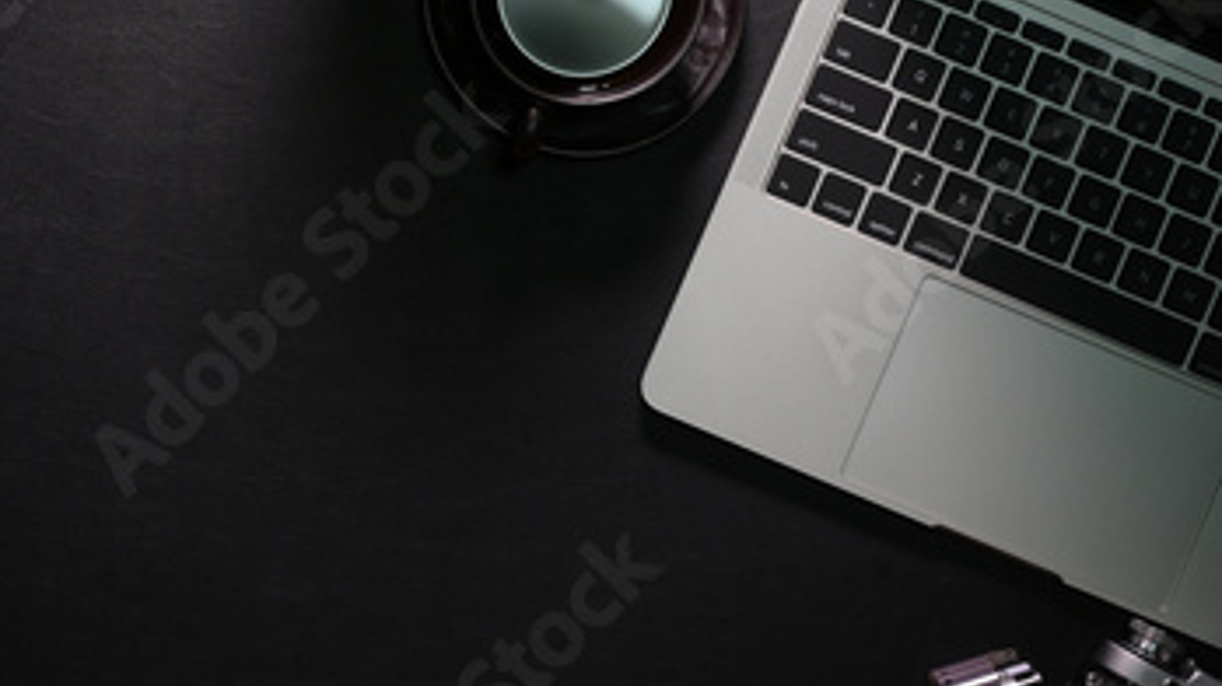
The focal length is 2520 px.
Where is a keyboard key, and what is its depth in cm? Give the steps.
Location: (1080, 302)
Edges: (968, 253), (1188, 348)
Span in pixels = sqrt((1188 - 968)**2 + (348 - 253)**2) = 240 px
Real span ~ 9.5 cm
Distance = focal length * real span / span in pixels = 2520 * 9.5 / 240 = 99.8 cm
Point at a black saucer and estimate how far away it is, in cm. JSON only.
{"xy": [579, 99], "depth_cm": 97.1}
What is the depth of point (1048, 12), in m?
0.994
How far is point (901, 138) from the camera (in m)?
0.992
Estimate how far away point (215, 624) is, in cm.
102.1
